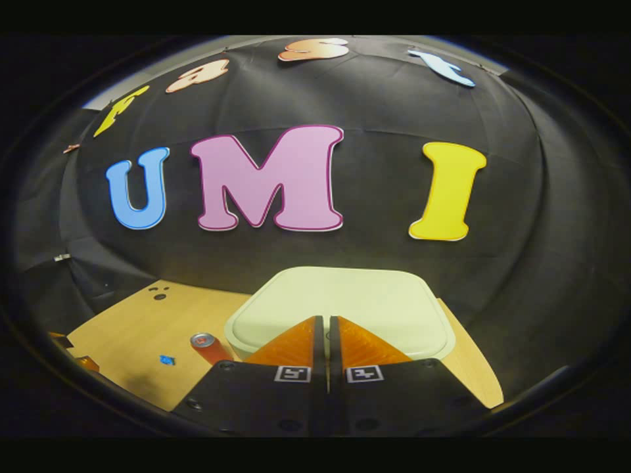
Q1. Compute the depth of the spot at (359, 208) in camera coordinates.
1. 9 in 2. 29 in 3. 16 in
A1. 3.

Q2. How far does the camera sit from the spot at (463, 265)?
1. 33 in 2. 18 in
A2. 2.

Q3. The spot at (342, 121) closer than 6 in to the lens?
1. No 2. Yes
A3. 1.

